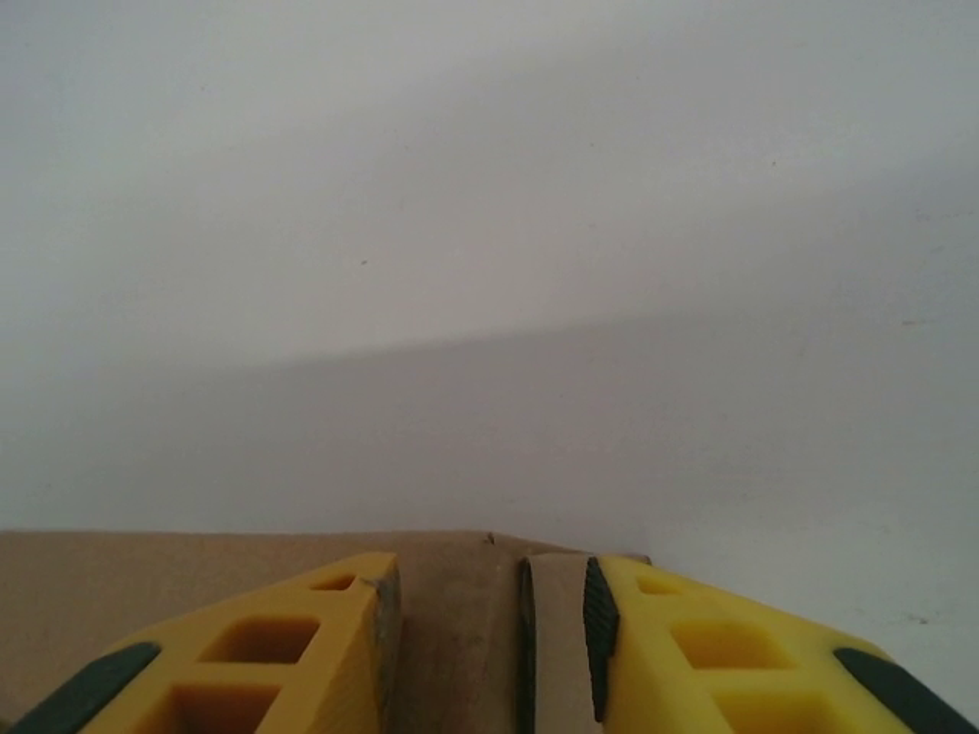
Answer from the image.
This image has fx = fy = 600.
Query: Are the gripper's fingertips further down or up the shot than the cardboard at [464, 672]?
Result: up
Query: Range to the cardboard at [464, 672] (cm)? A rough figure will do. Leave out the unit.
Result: 8
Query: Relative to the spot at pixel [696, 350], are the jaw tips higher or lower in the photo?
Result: lower
